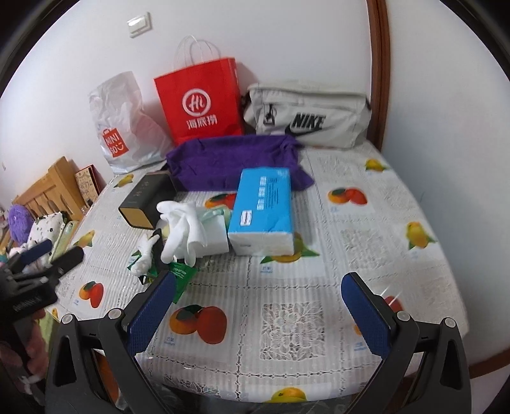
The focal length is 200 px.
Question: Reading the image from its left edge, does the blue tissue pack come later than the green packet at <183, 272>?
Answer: Yes.

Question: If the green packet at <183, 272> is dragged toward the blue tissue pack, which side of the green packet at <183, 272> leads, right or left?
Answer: Right.

